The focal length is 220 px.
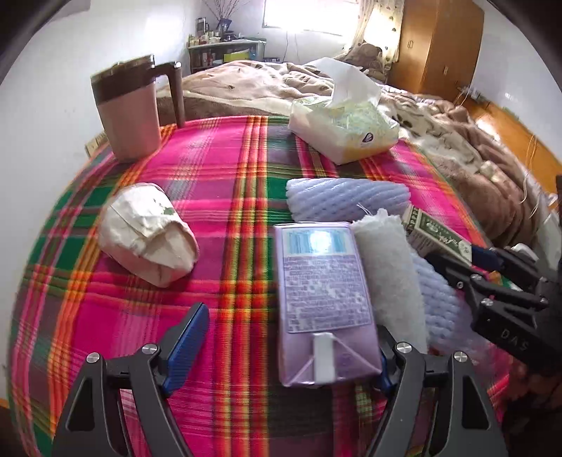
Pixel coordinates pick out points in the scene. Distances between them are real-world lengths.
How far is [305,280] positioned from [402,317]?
0.182 ft

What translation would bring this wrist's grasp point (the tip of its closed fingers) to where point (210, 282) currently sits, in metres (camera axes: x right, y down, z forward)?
(-0.044, -0.012, 0.003)

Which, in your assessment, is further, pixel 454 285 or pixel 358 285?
pixel 454 285

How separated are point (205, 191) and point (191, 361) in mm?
147

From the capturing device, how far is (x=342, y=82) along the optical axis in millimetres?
188

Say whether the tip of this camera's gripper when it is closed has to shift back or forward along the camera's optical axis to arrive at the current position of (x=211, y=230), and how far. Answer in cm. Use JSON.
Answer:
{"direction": "forward", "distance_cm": 2.7}

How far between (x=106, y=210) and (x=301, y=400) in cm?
18.5

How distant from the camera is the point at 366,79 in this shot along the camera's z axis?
0.206 m

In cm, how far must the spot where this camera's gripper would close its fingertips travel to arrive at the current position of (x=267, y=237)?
5.1

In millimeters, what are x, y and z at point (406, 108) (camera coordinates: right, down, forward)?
(462, -500, 558)

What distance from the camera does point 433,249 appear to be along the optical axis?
12.9 cm

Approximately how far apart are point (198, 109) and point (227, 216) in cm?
38.9

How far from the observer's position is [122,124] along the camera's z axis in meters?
0.174

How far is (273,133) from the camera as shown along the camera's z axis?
25.5 centimetres

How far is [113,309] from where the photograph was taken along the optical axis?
0.369 ft

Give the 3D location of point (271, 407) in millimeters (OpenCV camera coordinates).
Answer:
(-4, 86, 93)

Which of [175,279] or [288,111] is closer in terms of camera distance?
[175,279]

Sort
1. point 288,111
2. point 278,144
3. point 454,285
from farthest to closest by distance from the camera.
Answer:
point 288,111 → point 278,144 → point 454,285

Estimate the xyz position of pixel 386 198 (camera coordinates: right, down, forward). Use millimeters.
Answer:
(88, -39, 158)

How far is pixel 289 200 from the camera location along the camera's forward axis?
0.500 feet

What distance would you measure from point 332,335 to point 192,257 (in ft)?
0.328

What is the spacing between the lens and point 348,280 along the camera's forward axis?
0.273 feet

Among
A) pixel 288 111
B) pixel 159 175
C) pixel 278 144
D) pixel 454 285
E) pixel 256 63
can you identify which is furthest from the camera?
pixel 256 63

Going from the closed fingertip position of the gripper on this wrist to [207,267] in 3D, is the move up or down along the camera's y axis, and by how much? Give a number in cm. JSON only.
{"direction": "up", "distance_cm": 2.1}

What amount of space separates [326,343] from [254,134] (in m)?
0.258

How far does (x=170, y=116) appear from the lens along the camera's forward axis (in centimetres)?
37.5

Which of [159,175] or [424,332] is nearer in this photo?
[424,332]
